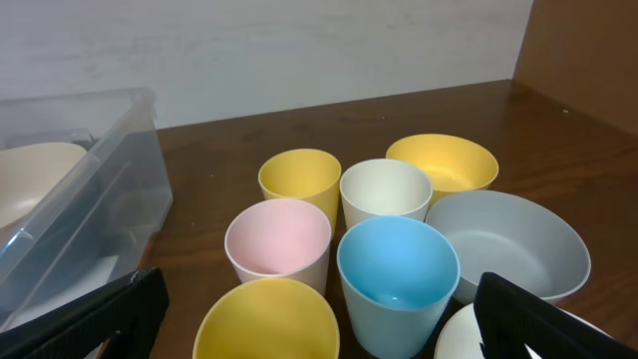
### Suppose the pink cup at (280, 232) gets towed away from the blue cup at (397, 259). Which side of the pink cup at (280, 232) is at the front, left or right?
left

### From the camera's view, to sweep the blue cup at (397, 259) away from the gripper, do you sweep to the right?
yes

